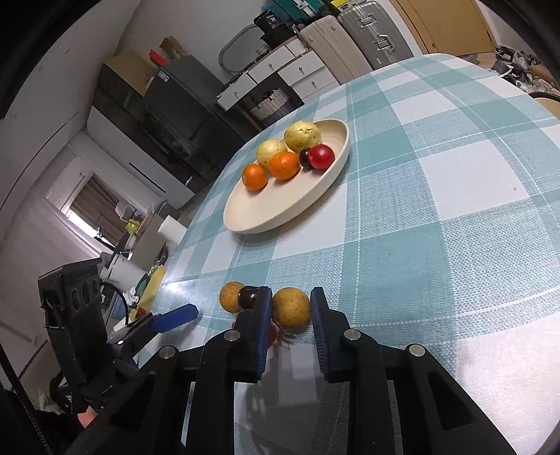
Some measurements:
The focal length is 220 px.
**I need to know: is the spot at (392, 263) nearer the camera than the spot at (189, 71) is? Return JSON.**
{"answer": true}

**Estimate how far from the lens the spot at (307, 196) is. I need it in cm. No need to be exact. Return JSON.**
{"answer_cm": 18}

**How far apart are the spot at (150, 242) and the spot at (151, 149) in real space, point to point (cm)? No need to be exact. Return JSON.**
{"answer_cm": 202}

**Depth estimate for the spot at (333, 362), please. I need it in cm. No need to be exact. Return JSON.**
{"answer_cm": 6}

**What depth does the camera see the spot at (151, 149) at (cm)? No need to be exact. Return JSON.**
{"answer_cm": 230}

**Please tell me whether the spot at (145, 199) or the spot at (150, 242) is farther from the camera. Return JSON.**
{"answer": "spot at (145, 199)"}

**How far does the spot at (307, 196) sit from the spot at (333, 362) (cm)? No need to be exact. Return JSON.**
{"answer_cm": 14}

